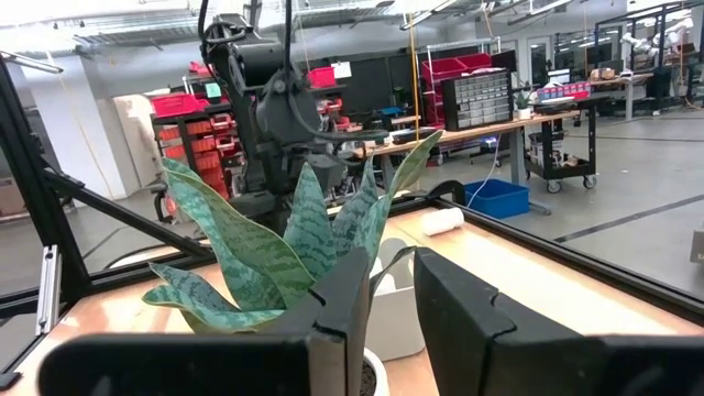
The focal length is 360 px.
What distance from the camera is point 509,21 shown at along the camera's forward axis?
485.1 cm

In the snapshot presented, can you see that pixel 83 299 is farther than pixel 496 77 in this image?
No

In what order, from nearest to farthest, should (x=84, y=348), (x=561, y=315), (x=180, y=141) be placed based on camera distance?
(x=84, y=348), (x=561, y=315), (x=180, y=141)

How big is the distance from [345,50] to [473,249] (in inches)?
195.00

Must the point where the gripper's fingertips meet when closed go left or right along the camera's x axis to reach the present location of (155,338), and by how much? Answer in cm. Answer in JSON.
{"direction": "left", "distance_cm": 3.0}

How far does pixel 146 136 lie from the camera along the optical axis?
5.012 metres

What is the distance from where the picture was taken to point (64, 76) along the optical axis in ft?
14.927

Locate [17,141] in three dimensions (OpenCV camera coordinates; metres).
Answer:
(-0.541, -0.094, 0.565)

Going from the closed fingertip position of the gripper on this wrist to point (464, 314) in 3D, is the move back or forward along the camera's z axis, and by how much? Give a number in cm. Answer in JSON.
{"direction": "back", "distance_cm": 4.3}

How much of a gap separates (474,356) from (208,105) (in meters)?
2.713

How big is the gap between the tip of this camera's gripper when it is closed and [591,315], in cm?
37.7

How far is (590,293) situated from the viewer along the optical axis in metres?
0.414

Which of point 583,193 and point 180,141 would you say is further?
point 583,193

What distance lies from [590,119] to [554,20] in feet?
8.813

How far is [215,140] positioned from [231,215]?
2479 mm

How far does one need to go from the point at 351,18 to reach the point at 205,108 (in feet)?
10.656

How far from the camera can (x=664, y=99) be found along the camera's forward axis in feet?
15.277

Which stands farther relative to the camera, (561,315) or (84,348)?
(561,315)

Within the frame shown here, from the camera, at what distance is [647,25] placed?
4469 millimetres

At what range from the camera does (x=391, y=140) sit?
2.642 metres

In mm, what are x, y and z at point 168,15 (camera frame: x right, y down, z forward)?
(-2305, -2292, 4385)

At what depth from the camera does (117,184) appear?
4.837m

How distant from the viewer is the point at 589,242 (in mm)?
2221

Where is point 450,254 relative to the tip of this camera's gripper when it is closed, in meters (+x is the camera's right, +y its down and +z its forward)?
(0.146, 0.070, 0.464)

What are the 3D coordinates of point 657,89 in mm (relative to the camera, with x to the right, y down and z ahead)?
(4033, -1460, 4658)

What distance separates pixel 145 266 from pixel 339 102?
186.3 centimetres

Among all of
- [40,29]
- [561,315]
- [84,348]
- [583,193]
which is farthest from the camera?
[40,29]
